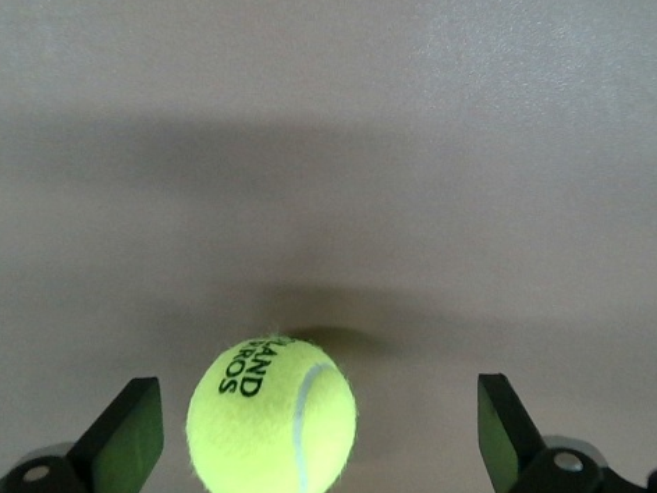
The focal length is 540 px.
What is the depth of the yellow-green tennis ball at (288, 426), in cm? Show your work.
Physical size: about 6.4 cm
Endpoints: (187, 426), (355, 426)
Apparent size = 355 - 187 = 168 px
Depth = focal length * physical size / apparent size = 540 * 6.4 / 168 = 20.6 cm
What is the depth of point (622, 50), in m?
0.22
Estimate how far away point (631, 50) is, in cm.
22.0
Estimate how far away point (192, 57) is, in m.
0.23
